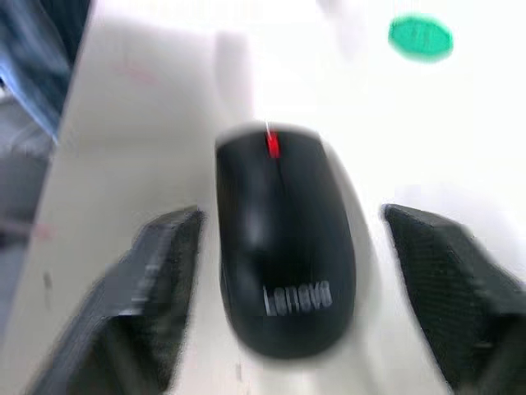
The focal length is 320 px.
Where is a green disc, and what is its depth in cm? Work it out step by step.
Position in the image: (419, 37)
Edges: (388, 31), (453, 42)
Size in pixels = sqrt((453 - 388)^2 + (42 - 31)^2) = 66 px
Actual size ≈ 4.8 cm
Distance from the camera = focal length * actual size / size in pixels = 320 * 4.8 / 66 = 23.3 cm
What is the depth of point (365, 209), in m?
0.171
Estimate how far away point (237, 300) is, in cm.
13.0
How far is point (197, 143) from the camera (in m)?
0.186
